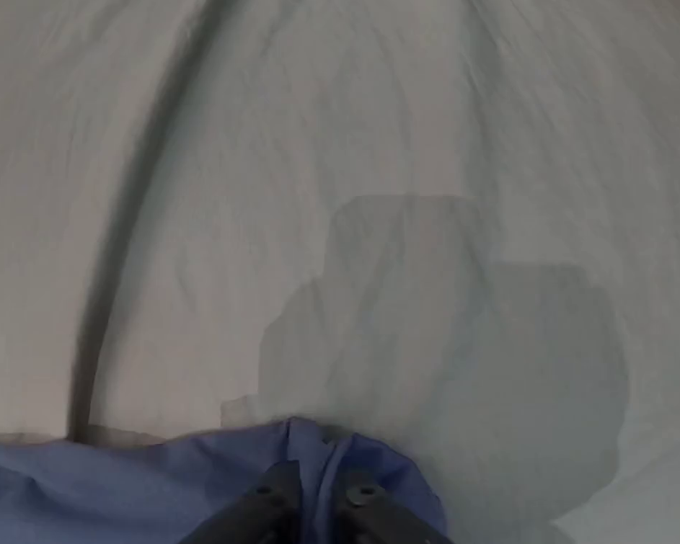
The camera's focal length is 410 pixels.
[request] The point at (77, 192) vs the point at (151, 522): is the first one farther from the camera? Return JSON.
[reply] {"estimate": true}
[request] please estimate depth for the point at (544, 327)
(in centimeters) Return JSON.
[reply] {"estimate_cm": 11}
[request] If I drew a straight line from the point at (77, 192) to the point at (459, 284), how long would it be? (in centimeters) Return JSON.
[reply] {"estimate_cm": 15}
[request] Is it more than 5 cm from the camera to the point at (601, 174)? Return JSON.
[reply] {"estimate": true}
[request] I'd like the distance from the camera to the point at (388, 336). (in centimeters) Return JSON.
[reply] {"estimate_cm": 11}
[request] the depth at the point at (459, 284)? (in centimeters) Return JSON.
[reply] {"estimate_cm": 12}
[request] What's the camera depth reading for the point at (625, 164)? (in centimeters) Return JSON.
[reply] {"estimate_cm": 12}
